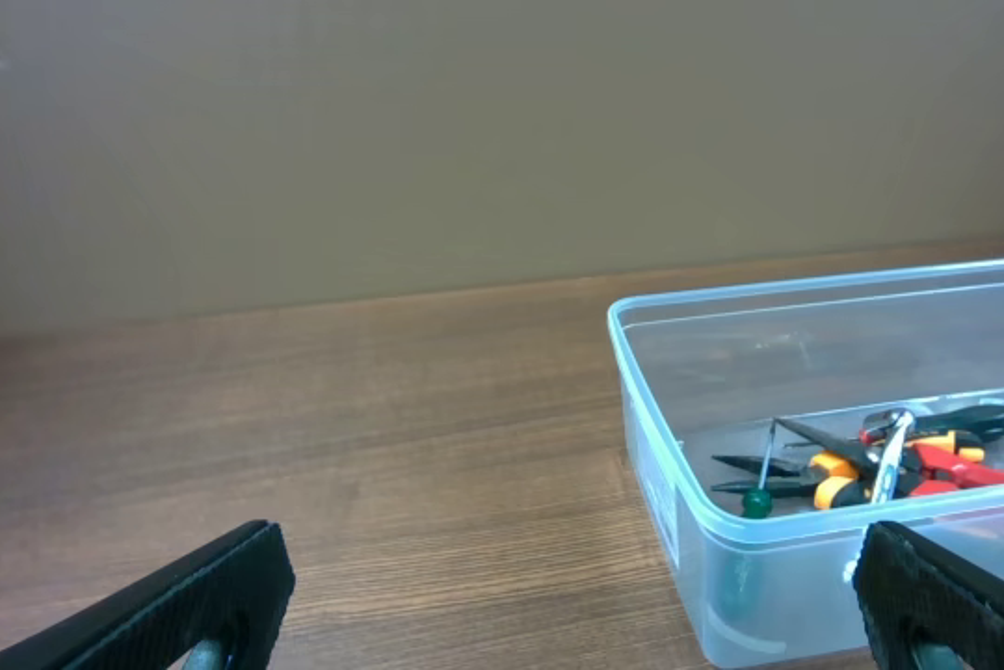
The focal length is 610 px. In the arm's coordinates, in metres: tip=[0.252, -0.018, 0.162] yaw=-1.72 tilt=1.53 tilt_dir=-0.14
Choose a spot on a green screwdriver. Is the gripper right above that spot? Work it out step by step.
Green screwdriver: at (755, 499)
Going straight down, the gripper lands: below the picture
Offset right in the picture ≈ 0.087 m
Offset up in the picture ≈ 0.169 m
Picture right, in the arm's axes = (cos(yaw), sin(yaw)) = (cos(-1.72), sin(-1.72)) = (-0.149, -0.989)
Picture up, in the arm's axes = (-sin(yaw), cos(yaw)) = (0.989, -0.149)
Move = offset right · picture right + offset up · picture up = 0.087 · (-0.149, -0.989) + 0.169 · (0.989, -0.149) = (0.154, -0.111) m
Target = tip + move = (0.252, -0.018) + (0.154, -0.111) = (0.406, -0.129) m
Distance to move = √(0.154² + (-0.111)²) = 0.190 m
Lined up (within 0.02 m)? 0.190 ≥ 0.02, so no
